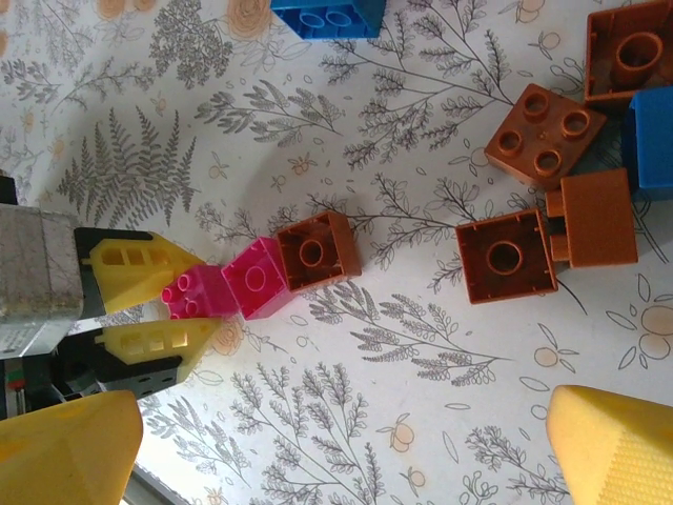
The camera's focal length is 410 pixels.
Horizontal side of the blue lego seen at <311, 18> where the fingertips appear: right
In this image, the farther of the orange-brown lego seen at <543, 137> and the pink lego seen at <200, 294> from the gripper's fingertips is the pink lego.
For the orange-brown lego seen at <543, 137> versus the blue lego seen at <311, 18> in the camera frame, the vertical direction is down.
